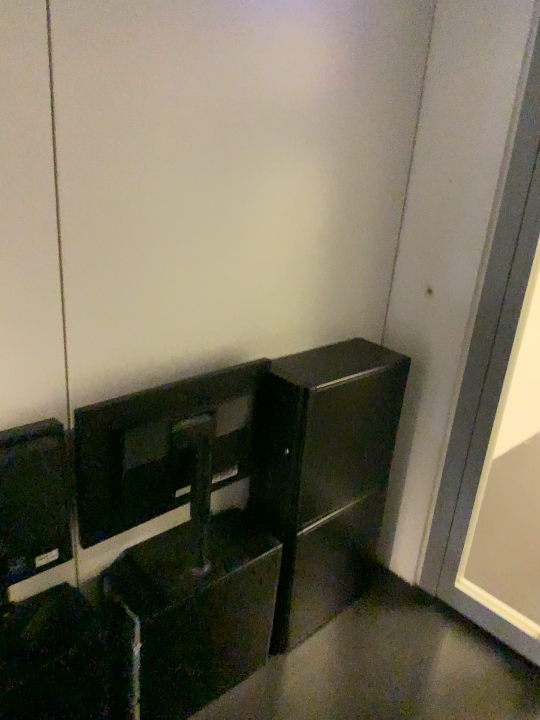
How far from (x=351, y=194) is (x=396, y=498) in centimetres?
111

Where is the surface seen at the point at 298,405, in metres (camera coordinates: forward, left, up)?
(1.62, -0.08, -0.14)

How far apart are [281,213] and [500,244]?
0.65m

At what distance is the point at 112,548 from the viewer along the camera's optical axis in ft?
5.26

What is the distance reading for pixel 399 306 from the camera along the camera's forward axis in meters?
2.01

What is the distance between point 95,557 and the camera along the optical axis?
1.57m

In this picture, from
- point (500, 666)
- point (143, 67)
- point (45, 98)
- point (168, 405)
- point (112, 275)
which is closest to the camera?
point (45, 98)

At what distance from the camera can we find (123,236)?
1.30m

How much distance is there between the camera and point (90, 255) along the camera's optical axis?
1.26 m

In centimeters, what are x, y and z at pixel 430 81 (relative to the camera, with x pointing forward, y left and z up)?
(178, -48, 80)

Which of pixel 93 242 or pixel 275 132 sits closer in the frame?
pixel 93 242

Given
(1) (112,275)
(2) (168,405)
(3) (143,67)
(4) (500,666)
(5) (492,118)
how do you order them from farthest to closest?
(4) (500,666) → (5) (492,118) → (2) (168,405) → (1) (112,275) → (3) (143,67)

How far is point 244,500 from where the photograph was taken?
5.72 ft

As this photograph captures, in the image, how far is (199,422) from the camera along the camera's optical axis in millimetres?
1470

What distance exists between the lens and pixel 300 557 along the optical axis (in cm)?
182

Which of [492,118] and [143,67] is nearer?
[143,67]

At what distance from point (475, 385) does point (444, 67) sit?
0.96m

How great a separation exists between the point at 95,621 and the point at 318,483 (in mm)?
689

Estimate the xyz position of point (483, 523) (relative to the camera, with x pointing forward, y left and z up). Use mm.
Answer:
(2682, -962, -766)

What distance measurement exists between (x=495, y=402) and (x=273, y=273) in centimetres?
82

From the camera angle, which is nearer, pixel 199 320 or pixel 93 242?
pixel 93 242

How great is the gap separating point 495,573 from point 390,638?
0.60 m

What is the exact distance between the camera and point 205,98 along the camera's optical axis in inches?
51.9
